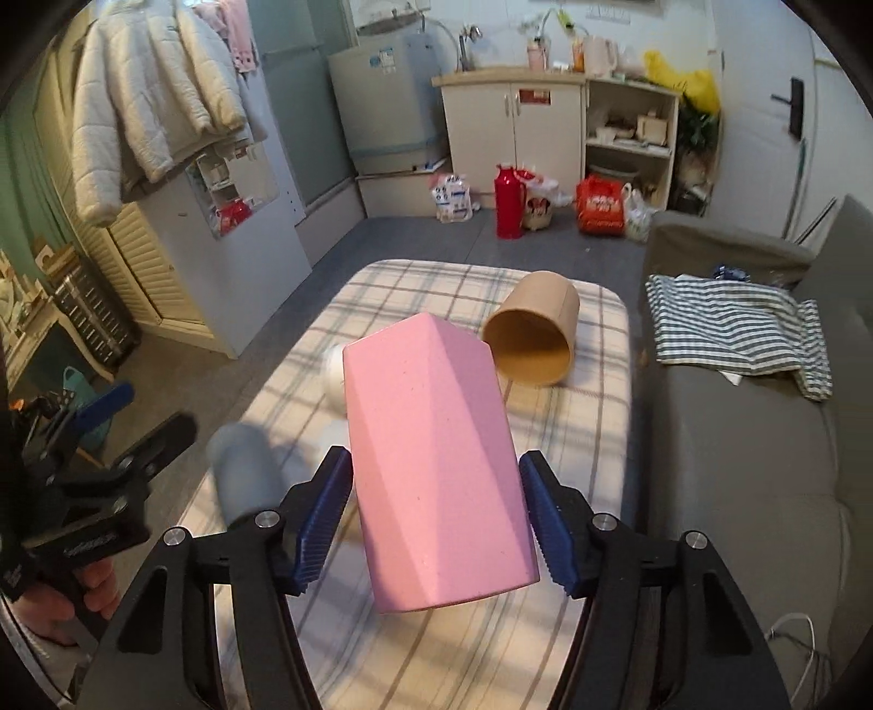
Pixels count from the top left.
**Grasp planning: width of the pink hexagonal cup at <437, 484>?**
~5.2 cm

